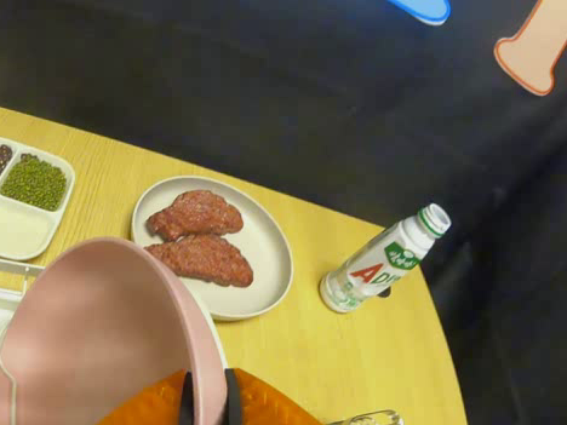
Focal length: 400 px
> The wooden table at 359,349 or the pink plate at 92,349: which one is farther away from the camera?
The wooden table is deeper.
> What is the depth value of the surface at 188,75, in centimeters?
48.5 centimeters or so.
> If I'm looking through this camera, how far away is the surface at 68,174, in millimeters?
406 millimeters or so.
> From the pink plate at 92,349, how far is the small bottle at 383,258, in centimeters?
About 33.2 centimeters.
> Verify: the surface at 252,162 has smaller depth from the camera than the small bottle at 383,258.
No
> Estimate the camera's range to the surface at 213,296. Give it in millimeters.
409 millimeters or so.
